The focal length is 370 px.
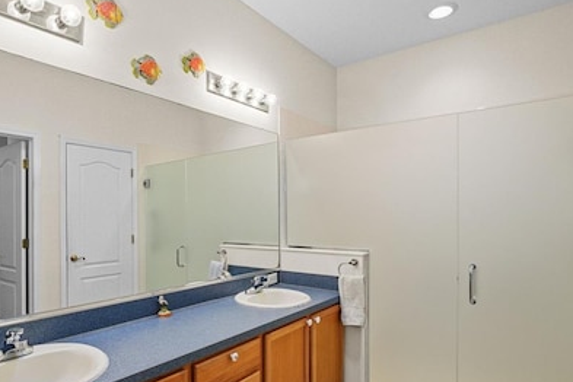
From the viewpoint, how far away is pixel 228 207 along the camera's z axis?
98.3 inches

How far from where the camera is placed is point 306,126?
10.5 ft

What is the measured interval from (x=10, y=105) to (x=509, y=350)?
2.67m

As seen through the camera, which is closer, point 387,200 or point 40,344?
point 40,344

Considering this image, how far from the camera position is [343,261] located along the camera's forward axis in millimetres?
2546

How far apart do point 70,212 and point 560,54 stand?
122 inches

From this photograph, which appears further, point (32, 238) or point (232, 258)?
point (232, 258)

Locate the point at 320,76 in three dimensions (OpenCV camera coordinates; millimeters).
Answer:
(267, -974, 3385)

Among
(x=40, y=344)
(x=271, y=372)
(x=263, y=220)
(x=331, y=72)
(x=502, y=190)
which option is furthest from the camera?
(x=331, y=72)

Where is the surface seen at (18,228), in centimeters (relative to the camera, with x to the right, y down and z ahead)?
(-106, 15, 137)

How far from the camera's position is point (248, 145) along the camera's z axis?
2672 millimetres

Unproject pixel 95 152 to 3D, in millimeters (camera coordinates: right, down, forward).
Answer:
(-868, -170, 1636)

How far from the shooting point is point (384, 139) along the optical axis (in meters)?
2.55

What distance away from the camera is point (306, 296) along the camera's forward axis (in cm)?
234

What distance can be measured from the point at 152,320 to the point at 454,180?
1865mm

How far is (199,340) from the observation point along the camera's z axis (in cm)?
147

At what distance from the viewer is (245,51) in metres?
2.60

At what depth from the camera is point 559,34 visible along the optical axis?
2.73 metres

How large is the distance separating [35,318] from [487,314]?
227 cm

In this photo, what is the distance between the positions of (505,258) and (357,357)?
3.55 ft

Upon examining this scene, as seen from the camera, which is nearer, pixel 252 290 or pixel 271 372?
pixel 271 372

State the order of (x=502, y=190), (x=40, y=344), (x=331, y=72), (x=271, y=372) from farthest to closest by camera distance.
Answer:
(x=331, y=72)
(x=502, y=190)
(x=271, y=372)
(x=40, y=344)

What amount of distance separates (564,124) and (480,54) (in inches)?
44.5
